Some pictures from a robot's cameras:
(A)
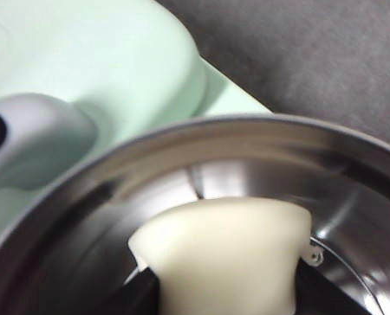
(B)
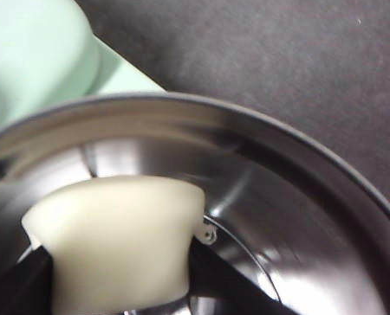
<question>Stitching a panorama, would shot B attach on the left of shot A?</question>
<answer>no</answer>
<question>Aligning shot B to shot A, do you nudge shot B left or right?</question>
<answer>right</answer>
